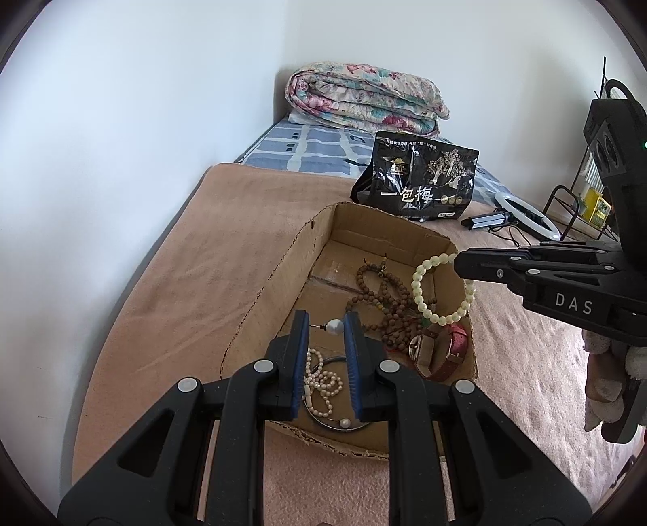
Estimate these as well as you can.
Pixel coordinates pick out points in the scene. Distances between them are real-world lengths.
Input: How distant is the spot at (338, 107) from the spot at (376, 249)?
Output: 846 millimetres
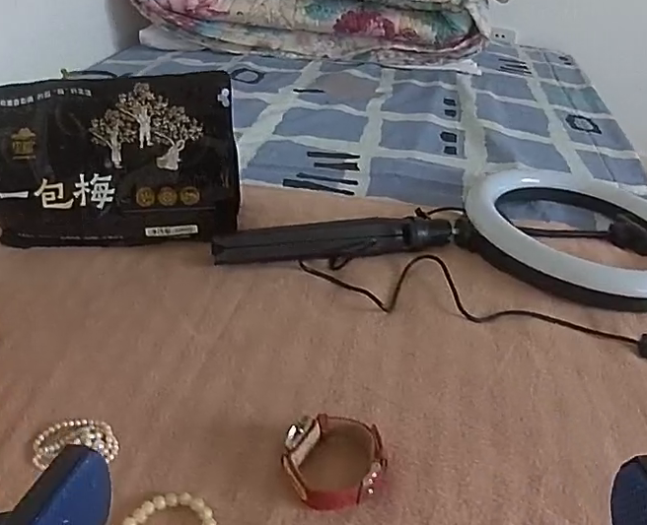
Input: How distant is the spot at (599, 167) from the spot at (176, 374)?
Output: 653 millimetres
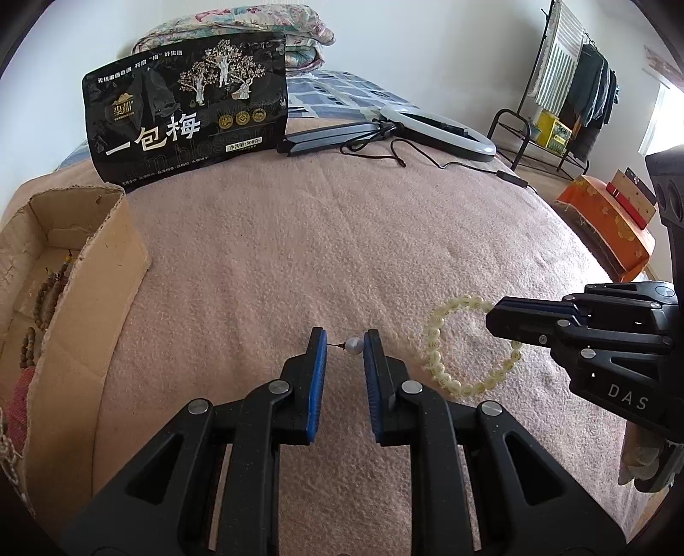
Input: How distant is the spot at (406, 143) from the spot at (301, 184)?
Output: 226 millimetres
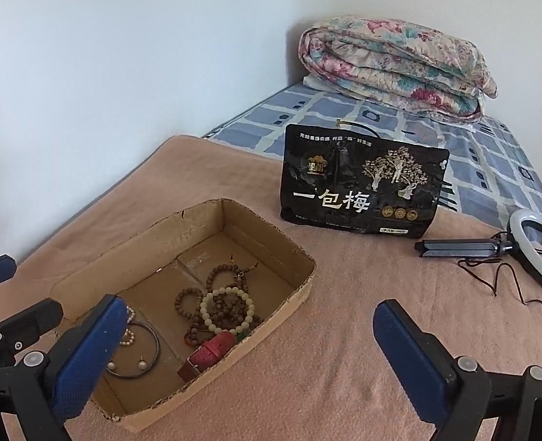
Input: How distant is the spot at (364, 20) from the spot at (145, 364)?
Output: 1111 millimetres
